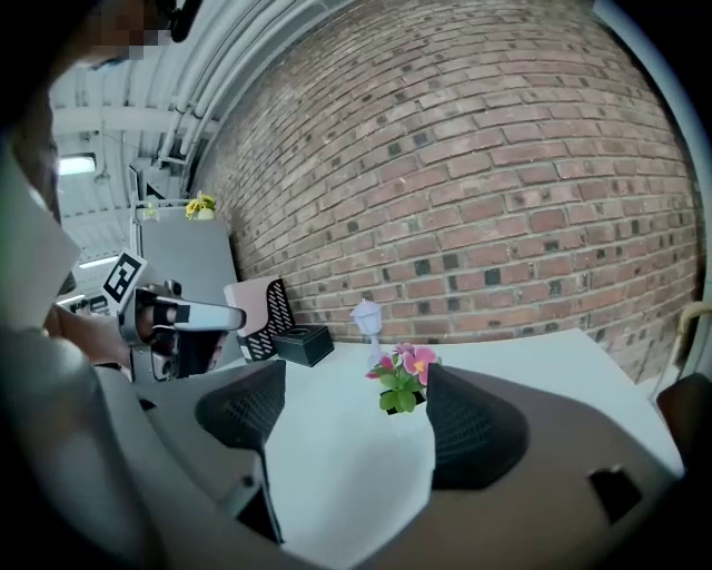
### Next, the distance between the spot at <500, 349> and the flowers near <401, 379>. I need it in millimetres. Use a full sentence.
The direct distance between the spot at <500, 349> and the flowers near <401, 379> works out to 334 mm.

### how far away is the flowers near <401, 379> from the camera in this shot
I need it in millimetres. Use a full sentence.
From the viewpoint of this photo, the flowers near <401, 379> are 204 mm away.

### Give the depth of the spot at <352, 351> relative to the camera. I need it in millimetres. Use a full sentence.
The z-distance from the camera to the spot at <352, 351> is 555 mm.

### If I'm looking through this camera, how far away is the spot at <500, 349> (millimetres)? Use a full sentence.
In this image, the depth of the spot at <500, 349> is roughly 335 mm.

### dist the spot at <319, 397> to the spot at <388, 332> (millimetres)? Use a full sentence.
The estimated distance from the spot at <388, 332> to the spot at <319, 397> is 294 mm.

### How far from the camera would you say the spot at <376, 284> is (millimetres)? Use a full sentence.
The camera depth at the spot at <376, 284> is 531 mm.

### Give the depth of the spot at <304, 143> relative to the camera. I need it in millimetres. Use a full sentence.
The z-distance from the camera to the spot at <304, 143> is 550 mm.

